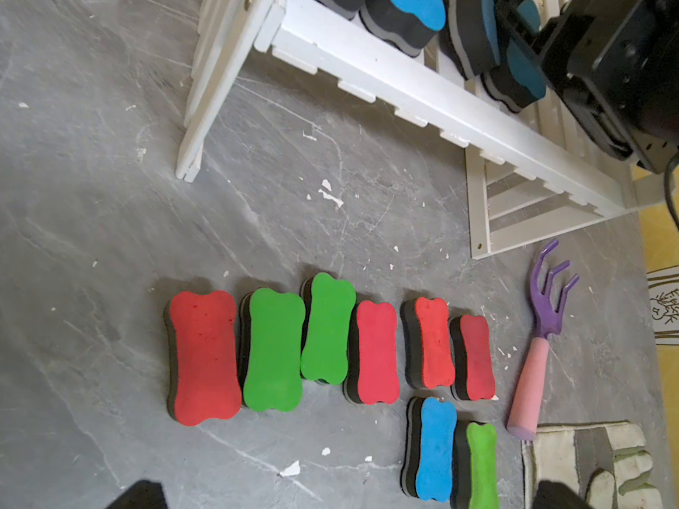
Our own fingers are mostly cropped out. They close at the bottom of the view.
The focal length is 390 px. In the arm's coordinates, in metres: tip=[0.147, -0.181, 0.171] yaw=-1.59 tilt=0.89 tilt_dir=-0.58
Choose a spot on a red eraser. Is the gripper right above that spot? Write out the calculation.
Red eraser: pixel (206, 396)
Going straight down, the gripper lands at: (188, 436)
Gap right in the image ≈ 0.005 m
Gap up in the image ≈ 0.022 m
Image right, in the arm's axes = (cos(yaw), sin(yaw)) = (cos(-1.59), sin(-1.59)) = (-0.019, -1.000)
Image up, in the arm's axes = (-sin(yaw), cos(yaw)) = (1.000, -0.019)
Move = gap right · image right + gap up · image up = 0.005 · (-0.019, -1.000) + 0.022 · (1.000, -0.019) = (0.022, -0.005) m
Target = tip + move = (0.147, -0.181) + (0.022, -0.005) = (0.169, -0.186) m
Length of the move = √(0.022² + (-0.005)²) = 0.023 m
Lined up (within 0.02 m)? 0.023 ≥ 0.02, so no
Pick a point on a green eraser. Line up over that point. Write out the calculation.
Green eraser: pixel (330, 296)
Going straight down, the gripper lands at: (188, 436)
Gap right in the image ≈ 0.088 m
Gap up in the image ≈ 0.087 m
Image right, in the arm's axes = (cos(yaw), sin(yaw)) = (cos(-1.59), sin(-1.59)) = (-0.019, -1.000)
Image up, in the arm's axes = (-sin(yaw), cos(yaw)) = (1.000, -0.019)
Move = gap right · image right + gap up · image up = 0.088 · (-0.019, -1.000) + 0.087 · (1.000, -0.019) = (0.085, -0.090) m
Target = tip + move = (0.147, -0.181) + (0.085, -0.090) = (0.232, -0.271) m
Length of the move = √(0.085² + (-0.090)²) = 0.124 m
Lined up to begin with (within 0.02 m)? 0.124 ≥ 0.02, so no
